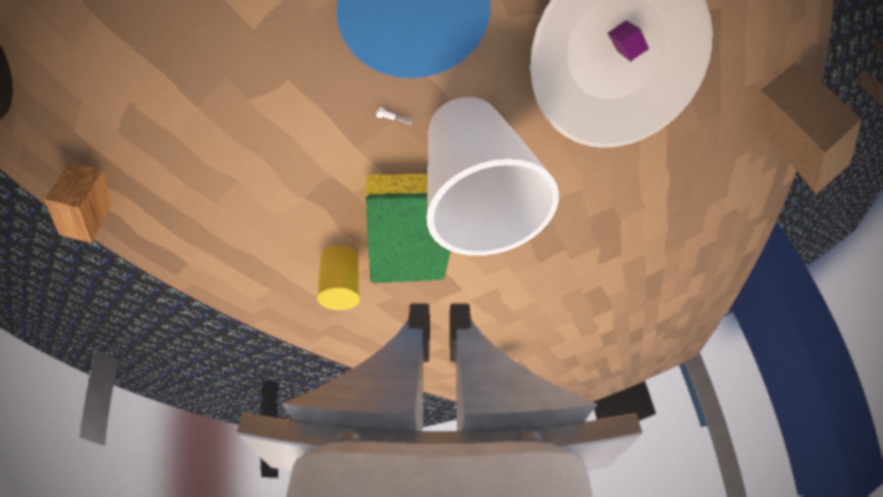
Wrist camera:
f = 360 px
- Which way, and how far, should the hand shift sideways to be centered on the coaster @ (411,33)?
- Left by 1.6cm.
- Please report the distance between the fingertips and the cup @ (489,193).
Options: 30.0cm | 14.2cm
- 14.2cm
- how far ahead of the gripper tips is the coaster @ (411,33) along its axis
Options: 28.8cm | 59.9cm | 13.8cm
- 13.8cm
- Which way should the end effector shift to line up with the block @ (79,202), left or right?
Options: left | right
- left
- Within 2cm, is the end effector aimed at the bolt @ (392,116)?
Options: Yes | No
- No
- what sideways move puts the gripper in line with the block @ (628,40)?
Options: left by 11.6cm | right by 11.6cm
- right by 11.6cm
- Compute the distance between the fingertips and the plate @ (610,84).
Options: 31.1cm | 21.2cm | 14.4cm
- 21.2cm
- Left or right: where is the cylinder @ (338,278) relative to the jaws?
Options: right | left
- left
